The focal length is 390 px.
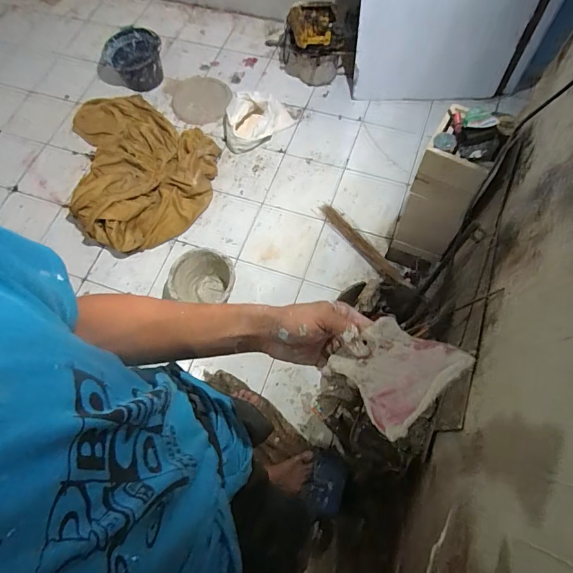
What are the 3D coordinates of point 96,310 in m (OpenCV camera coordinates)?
(-0.221, 0.028, 0.451)

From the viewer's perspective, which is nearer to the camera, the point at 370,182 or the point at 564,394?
the point at 564,394

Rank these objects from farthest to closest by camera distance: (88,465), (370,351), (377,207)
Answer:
(377,207), (370,351), (88,465)

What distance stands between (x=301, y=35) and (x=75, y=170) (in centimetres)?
127.8

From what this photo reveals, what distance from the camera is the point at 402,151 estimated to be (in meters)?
1.821

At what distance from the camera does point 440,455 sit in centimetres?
97.2

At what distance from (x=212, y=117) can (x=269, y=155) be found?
0.402 meters

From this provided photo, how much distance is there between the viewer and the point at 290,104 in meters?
2.066

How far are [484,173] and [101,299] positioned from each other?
103.1 centimetres

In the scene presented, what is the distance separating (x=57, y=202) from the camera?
1908 millimetres

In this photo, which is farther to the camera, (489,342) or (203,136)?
(203,136)

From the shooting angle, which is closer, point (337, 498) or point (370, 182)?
point (337, 498)

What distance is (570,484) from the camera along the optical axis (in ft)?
1.587

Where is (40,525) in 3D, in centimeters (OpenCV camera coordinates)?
(-13.4, 13.1, 21.3)

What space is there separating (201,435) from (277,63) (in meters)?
2.144

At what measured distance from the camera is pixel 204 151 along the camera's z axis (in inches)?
71.92

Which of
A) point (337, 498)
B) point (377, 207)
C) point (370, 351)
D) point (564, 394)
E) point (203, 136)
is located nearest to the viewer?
point (370, 351)

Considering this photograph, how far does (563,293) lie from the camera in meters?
0.645

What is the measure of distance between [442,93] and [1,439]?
2562 millimetres

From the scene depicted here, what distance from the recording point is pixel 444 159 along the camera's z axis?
3.615ft

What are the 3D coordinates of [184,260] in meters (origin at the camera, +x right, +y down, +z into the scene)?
(-0.410, -0.105, 1.558)

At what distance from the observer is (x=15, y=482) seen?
20.7 centimetres

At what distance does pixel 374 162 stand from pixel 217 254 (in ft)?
2.856
